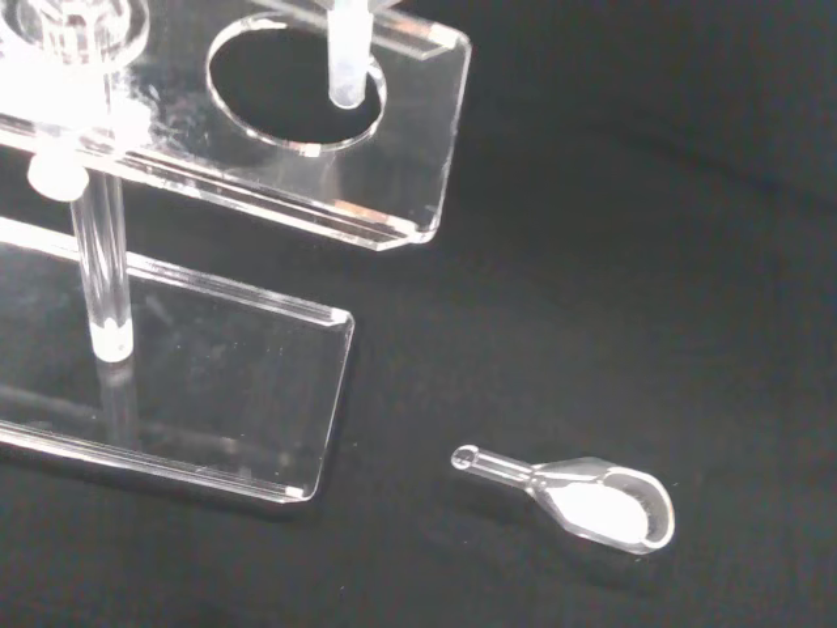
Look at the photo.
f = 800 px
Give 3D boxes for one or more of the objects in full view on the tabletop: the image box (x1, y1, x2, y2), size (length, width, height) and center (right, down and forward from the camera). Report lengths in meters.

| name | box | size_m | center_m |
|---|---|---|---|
| clear plastic scoop | [451, 445, 675, 555] | [0.103, 0.032, 0.022] | [0.068, 0.083, 0.366] |

